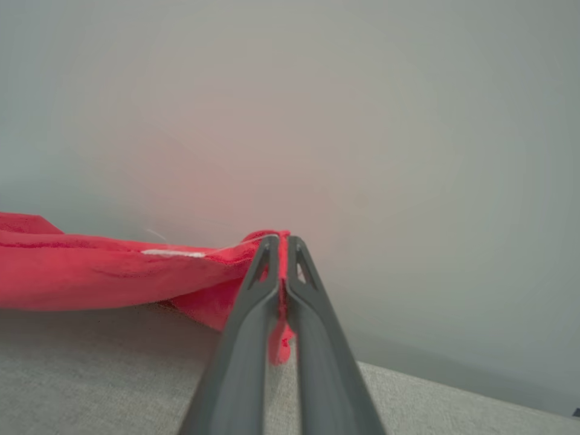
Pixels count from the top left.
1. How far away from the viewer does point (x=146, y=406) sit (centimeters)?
16.9 centimeters
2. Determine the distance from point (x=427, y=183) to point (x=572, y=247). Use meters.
0.147 meters
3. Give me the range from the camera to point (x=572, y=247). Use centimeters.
28.6 centimeters
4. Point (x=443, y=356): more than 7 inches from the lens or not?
Yes
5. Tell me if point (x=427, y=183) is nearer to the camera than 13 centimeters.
No
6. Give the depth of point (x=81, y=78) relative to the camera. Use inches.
13.7 inches
